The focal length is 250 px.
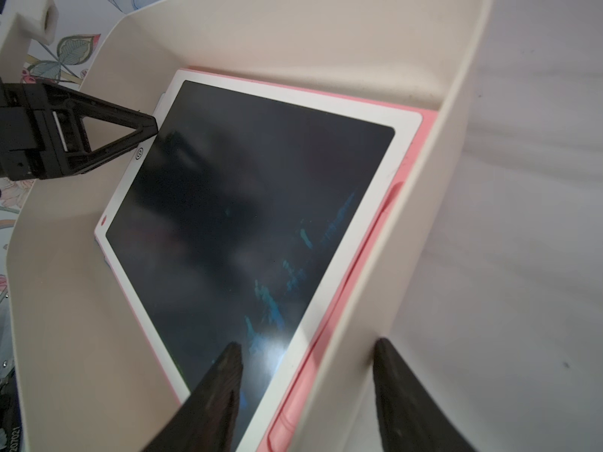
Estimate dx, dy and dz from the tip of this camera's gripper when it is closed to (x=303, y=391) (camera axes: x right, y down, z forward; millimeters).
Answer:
(-1, 20, 16)

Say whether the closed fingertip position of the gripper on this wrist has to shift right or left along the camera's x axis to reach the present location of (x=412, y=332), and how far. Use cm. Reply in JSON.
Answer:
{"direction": "right", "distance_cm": 5.1}

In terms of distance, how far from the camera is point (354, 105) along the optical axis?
127 mm

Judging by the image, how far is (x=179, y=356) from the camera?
164 millimetres

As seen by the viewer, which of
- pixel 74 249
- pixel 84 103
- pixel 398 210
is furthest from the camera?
pixel 74 249

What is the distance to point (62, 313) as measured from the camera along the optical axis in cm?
19.9

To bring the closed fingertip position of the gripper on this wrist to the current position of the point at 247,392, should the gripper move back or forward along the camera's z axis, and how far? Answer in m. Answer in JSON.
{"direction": "forward", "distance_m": 0.033}

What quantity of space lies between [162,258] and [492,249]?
208 millimetres

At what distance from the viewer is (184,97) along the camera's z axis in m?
0.230

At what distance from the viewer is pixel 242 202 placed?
158 millimetres

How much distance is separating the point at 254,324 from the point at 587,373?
0.440ft

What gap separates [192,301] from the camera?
0.167m

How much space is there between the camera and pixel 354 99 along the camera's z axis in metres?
0.128

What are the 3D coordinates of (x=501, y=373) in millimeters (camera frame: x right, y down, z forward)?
(80, 54, 101)

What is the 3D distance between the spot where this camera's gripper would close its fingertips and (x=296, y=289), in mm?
35

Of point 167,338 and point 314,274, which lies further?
point 167,338

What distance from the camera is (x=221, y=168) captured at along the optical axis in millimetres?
176

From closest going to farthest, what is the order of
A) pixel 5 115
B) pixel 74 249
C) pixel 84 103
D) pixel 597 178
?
1. pixel 597 178
2. pixel 5 115
3. pixel 84 103
4. pixel 74 249

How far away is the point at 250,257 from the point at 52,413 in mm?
130

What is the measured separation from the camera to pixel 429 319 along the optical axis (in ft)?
0.384

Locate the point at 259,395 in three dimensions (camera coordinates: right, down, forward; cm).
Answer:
(-2.0, 7.7, 12.6)

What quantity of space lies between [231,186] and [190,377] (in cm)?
11.1

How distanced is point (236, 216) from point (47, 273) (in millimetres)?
202

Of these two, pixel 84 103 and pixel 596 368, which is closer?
pixel 596 368

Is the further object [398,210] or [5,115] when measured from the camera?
[5,115]

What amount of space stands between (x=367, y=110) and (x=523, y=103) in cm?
7.5

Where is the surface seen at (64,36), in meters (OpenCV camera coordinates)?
(-0.302, -0.225, 0.316)
